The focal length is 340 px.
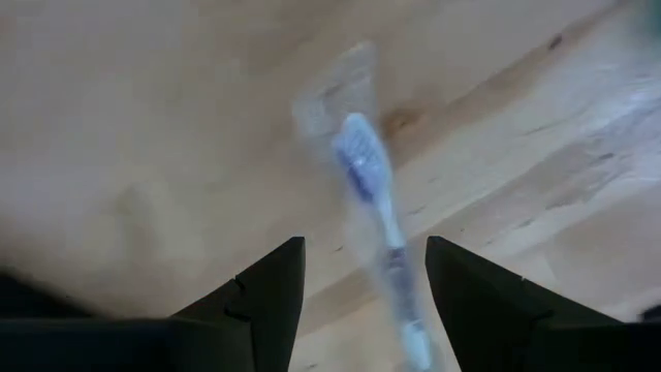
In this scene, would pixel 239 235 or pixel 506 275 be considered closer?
pixel 506 275

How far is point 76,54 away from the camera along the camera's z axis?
9.4 cm

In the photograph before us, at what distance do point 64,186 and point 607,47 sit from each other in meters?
0.195

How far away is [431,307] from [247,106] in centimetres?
14.9

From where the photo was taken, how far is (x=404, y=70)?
109 mm

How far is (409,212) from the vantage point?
0.145 metres

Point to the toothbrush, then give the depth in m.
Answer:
(377, 207), 0.141 m

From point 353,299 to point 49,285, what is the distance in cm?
14.0

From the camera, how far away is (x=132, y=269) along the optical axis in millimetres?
145

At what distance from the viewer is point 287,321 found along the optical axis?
0.083 m

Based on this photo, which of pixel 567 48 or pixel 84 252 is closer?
pixel 567 48

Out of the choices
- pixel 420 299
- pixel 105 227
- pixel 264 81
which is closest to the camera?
pixel 264 81

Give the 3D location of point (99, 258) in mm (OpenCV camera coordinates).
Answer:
(-98, 29, 139)

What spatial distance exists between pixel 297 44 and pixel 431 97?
0.159 ft

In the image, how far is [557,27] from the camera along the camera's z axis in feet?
0.348

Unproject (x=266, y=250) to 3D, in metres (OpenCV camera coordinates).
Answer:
(-0.029, 0.027, 0.148)

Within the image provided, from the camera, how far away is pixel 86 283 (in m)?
0.146

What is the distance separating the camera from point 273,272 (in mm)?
79
